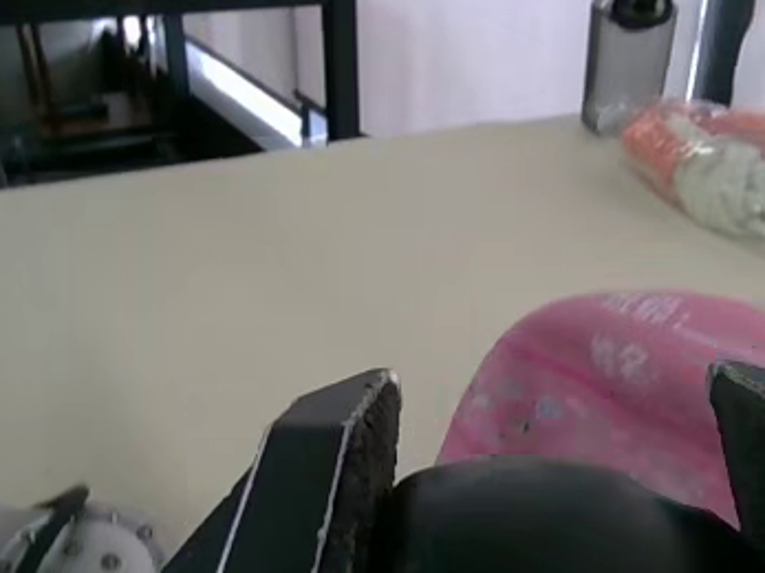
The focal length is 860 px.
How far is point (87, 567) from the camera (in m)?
0.27
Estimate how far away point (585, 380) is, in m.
0.33
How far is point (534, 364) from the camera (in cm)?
34.1
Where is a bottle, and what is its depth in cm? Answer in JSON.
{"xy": [633, 12], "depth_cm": 86.7}
